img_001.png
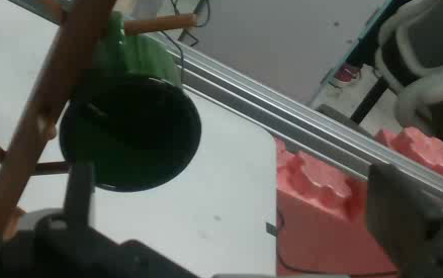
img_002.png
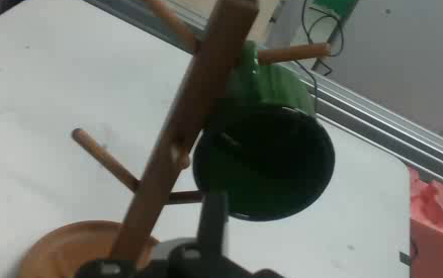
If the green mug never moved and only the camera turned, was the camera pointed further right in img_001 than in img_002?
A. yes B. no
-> A. yes
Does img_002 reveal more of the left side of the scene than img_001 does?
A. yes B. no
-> A. yes
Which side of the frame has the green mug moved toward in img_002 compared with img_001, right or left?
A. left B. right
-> B. right
